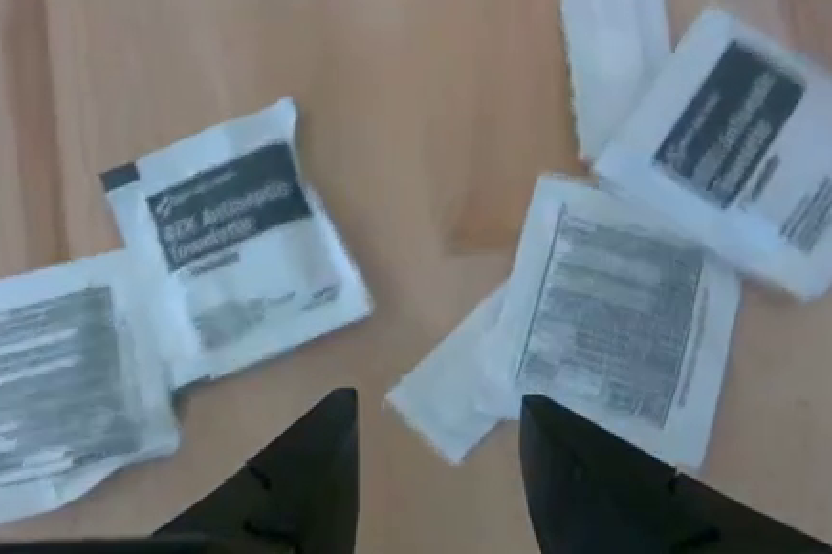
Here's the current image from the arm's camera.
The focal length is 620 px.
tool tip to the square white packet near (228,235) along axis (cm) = 5
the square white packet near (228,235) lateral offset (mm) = left: 48
